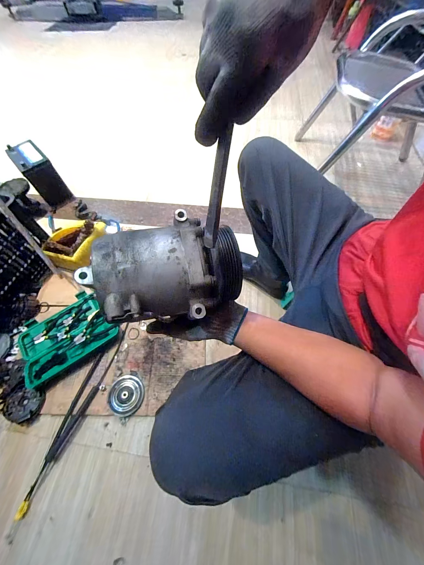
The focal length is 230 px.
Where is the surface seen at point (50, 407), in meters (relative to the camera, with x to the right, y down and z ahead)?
(-0.497, 0.379, 0.705)

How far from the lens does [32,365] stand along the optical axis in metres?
0.76

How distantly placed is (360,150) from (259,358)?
1.52 metres

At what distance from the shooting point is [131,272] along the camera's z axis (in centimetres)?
25.1

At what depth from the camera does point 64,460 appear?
2.229 ft

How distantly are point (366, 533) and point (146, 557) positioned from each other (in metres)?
0.53

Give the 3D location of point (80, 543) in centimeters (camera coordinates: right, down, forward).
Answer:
(-33.9, 66.5, 61.5)

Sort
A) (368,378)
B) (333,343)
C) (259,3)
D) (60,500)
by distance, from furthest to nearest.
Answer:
1. (60,500)
2. (333,343)
3. (368,378)
4. (259,3)

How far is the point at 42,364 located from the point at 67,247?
0.43m

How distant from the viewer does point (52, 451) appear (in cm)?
68.2

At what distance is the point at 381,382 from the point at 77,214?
4.174 feet

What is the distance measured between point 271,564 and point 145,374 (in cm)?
55.7

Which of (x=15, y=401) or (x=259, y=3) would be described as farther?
(x=15, y=401)

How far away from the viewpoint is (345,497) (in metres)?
0.59

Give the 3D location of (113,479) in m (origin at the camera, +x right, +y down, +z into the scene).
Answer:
(-0.279, 0.550, 0.666)

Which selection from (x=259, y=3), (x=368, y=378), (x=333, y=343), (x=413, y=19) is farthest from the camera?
(x=413, y=19)

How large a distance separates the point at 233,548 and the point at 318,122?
193.1 centimetres

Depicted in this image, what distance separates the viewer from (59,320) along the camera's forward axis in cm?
81.9

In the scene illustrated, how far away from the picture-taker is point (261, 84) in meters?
0.18

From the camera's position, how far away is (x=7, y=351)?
797 mm

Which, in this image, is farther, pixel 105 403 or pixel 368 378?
pixel 105 403

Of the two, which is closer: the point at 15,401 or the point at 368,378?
the point at 368,378

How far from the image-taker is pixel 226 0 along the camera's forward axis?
0.478 ft
